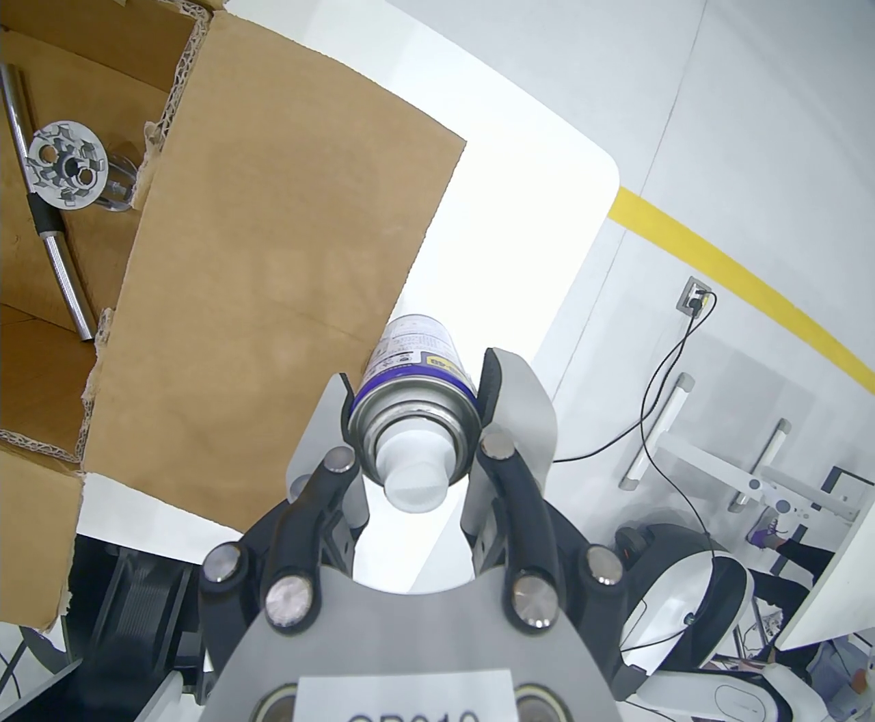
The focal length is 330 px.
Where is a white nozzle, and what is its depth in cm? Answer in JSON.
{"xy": [414, 452], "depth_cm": 9.1}
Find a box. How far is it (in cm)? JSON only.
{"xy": [290, 186], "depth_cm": 15.3}
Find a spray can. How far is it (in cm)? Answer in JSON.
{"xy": [414, 420], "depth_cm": 9.7}
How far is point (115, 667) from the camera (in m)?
0.599
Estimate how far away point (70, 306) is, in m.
0.271
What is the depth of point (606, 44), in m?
0.882
